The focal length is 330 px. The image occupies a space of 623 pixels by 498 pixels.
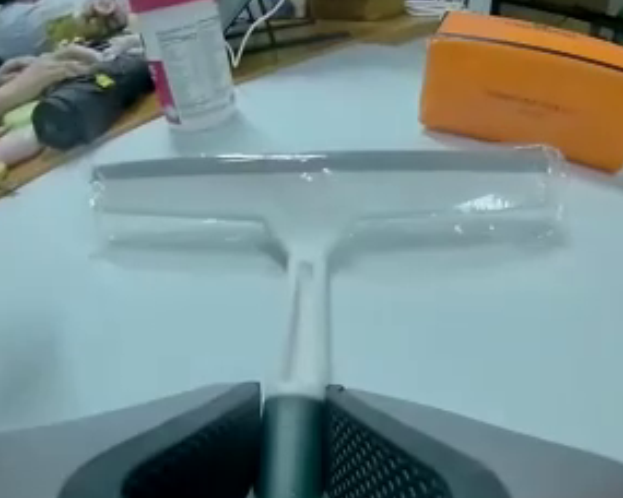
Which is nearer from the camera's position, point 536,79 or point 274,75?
point 536,79

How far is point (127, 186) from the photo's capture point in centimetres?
16.6

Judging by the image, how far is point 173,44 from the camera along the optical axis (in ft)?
0.667

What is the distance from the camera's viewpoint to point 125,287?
0.145 metres

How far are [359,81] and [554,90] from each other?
7.68 inches

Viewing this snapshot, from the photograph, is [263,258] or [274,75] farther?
[274,75]

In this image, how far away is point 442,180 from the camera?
0.158m

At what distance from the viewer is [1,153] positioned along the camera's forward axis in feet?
0.750

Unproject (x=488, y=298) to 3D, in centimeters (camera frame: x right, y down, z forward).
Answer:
(7.4, 2.1, 13.1)

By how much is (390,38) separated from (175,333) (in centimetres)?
53.7

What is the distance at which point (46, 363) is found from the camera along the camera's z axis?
11.6 centimetres

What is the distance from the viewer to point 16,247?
0.553 feet

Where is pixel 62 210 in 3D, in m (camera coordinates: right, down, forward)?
(-0.172, -0.024, 0.192)

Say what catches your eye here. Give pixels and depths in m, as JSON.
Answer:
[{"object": "squeegee", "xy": [302, 204], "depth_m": 0.162}]

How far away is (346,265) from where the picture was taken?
15.2cm

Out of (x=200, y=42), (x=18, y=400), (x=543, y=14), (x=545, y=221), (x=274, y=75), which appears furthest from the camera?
(x=543, y=14)

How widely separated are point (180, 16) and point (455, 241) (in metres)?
0.234

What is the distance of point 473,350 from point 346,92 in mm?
259
